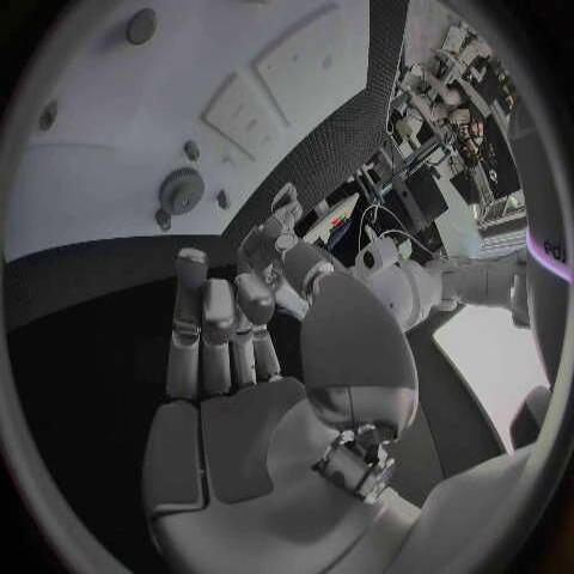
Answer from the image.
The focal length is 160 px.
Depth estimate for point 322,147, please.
12 inches

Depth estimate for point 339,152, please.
14 inches

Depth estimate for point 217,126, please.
5 inches

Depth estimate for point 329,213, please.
53 inches

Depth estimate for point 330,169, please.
16 inches

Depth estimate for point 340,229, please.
72 inches

